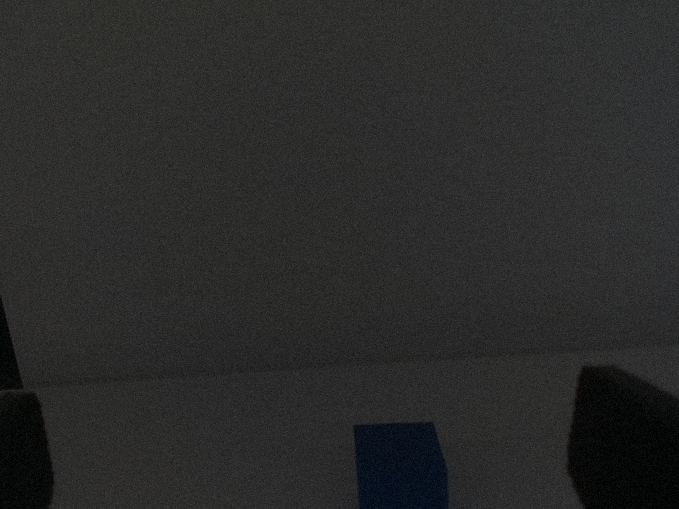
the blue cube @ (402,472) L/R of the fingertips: right
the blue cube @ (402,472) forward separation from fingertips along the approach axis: 20 cm
